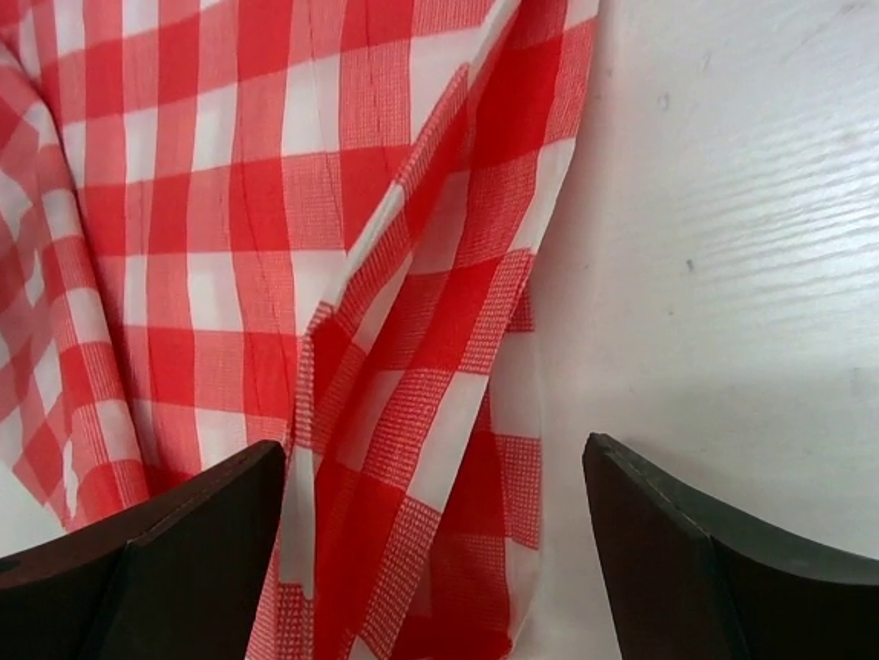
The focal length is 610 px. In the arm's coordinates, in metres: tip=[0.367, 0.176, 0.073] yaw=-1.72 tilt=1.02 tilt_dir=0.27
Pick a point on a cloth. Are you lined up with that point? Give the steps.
Cloth: pixel (408, 369)
Going straight down, the gripper lands at: (433, 450)
Gap right in the picture ≈ -0.012 m
Gap up in the picture ≈ 0.019 m
Picture right, in the arm's axes = (cos(yaw), sin(yaw)) = (cos(-1.72), sin(-1.72)) = (-0.149, -0.989)
Picture up, in the arm's axes = (-sin(yaw), cos(yaw)) = (0.989, -0.149)
Move = gap right · picture right + gap up · picture up = -0.012 · (-0.149, -0.989) + 0.019 · (0.989, -0.149) = (0.021, 0.009) m
New position = tip + move = (0.367, 0.176) + (0.021, 0.009) = (0.388, 0.185) m
Distance to move = √(0.021² + 0.009²) = 0.023 m
Lined up (within 0.02 m)? 0.023 ≥ 0.02, so no
